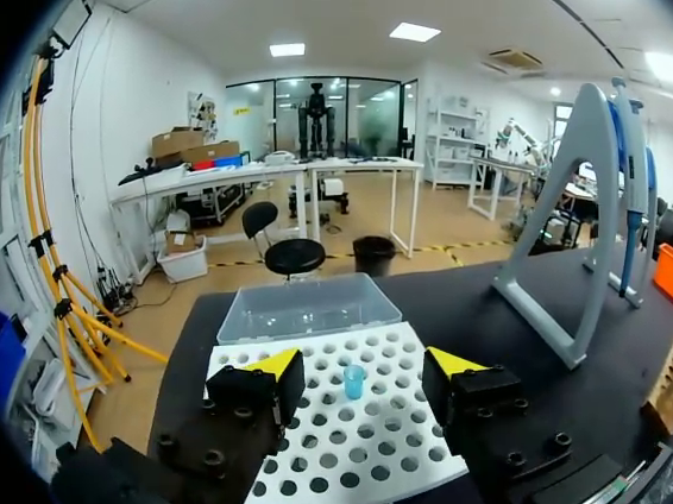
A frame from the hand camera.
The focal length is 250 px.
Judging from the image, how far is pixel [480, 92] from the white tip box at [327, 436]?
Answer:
5.54 m.
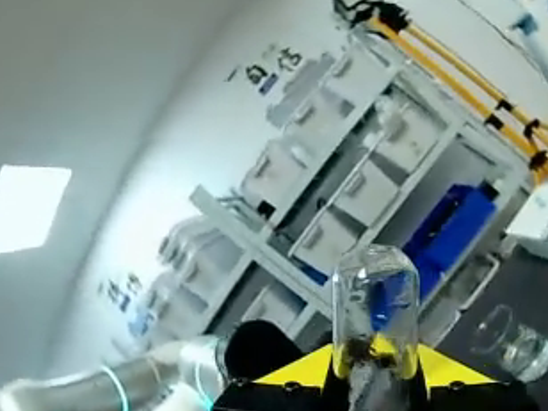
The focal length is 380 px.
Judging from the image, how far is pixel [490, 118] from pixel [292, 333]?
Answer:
1.46 m.
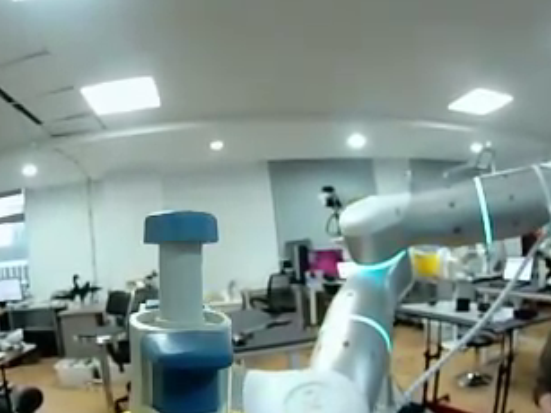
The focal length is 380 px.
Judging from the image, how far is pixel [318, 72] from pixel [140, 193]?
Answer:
3.12 m.
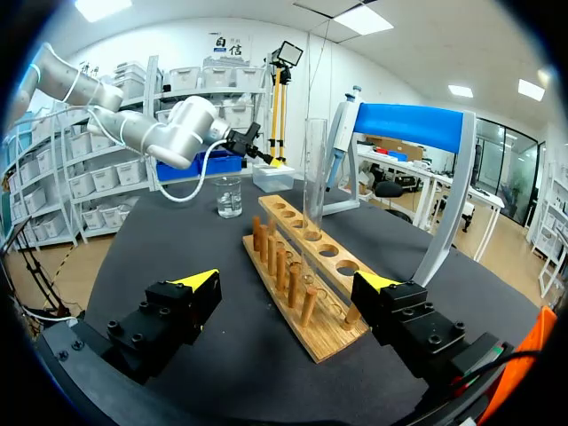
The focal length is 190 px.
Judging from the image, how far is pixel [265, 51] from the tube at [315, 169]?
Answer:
2.65 m.
